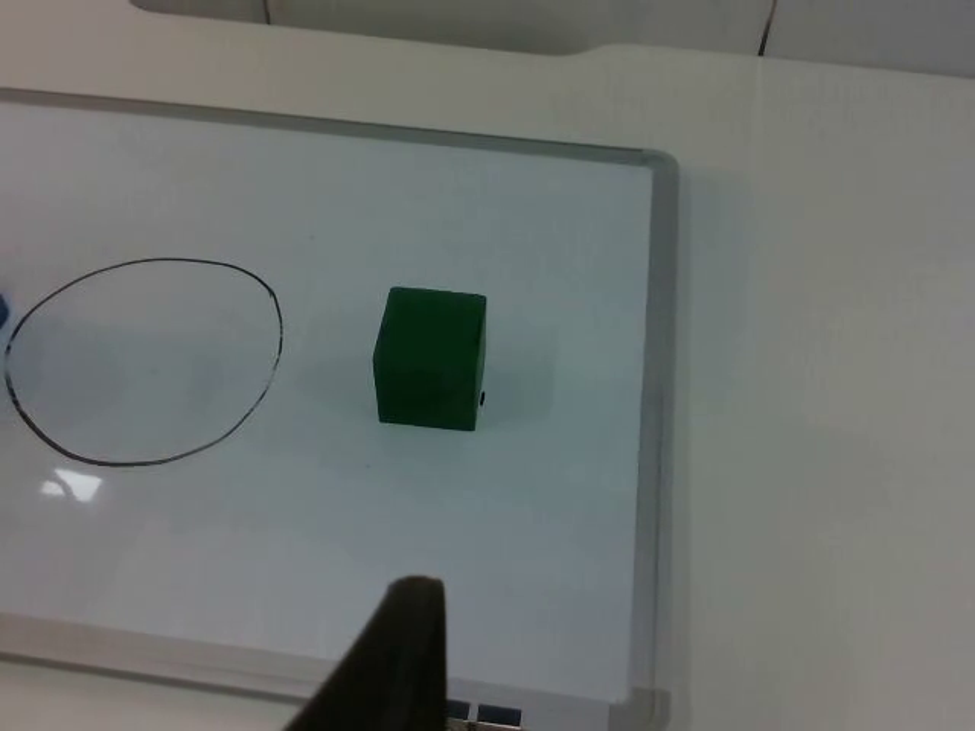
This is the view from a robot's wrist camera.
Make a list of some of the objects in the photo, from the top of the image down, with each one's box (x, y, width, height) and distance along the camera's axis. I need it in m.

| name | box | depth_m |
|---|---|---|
| whiteboard | [0, 102, 655, 600] | 0.427 |
| green cube | [373, 288, 113, 143] | 0.431 |

